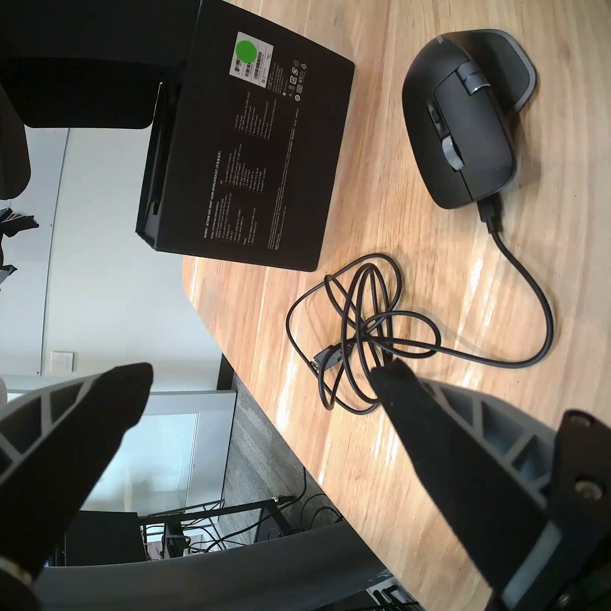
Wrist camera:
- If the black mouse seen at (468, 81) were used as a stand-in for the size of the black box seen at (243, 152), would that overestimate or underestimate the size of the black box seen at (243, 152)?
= underestimate
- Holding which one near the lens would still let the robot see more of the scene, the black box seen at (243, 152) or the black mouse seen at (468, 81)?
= the black mouse
